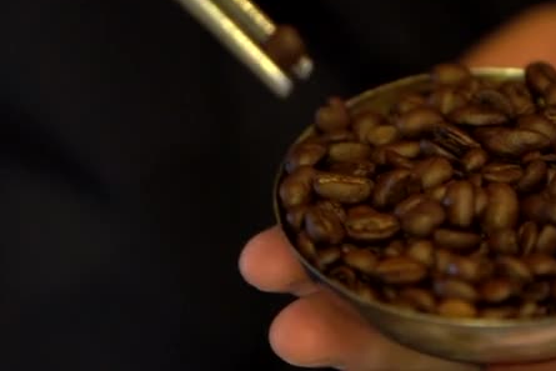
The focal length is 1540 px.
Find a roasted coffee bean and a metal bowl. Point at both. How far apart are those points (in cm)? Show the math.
Roasted coffee bean: pixel (511, 141), depth ≈ 28.6 cm
Metal bowl: pixel (517, 330), depth ≈ 25.4 cm
Offset in the image plane ≈ 3.1 cm
Depth offset = 28.6 − 25.4 = 3.2 cm
Total distance = √(offset in the image plane² + depth offset²) = √(3.1² + 3.2²) = 4.5 cm
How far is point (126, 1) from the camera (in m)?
0.33
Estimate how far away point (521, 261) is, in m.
0.26
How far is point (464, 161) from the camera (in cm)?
28.8
